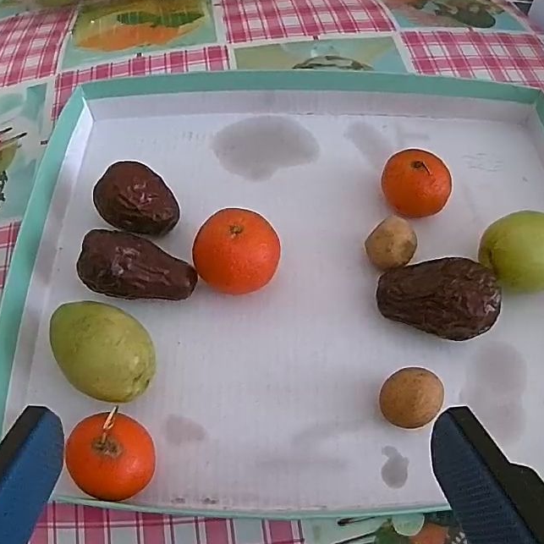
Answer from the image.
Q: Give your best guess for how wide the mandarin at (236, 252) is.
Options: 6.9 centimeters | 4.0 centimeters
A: 4.0 centimeters
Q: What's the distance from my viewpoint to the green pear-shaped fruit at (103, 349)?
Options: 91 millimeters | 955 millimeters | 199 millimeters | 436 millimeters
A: 199 millimeters
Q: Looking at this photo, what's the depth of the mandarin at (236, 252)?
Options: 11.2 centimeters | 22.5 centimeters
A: 22.5 centimeters
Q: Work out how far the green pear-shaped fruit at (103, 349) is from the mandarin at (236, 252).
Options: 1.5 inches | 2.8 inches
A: 2.8 inches
